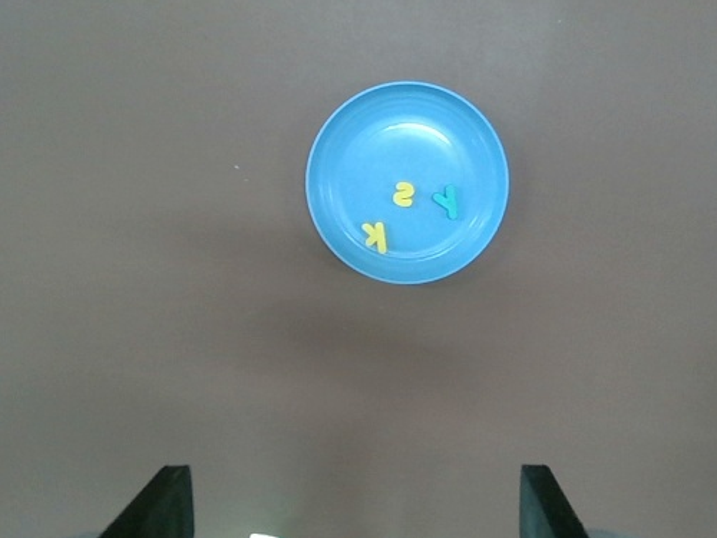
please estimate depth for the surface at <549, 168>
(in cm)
55.0 centimeters
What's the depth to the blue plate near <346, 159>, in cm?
55.4 centimeters
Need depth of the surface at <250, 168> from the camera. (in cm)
57.1 centimeters
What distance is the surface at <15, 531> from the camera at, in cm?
70.9 centimeters
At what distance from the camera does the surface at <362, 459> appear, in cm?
64.8 centimeters
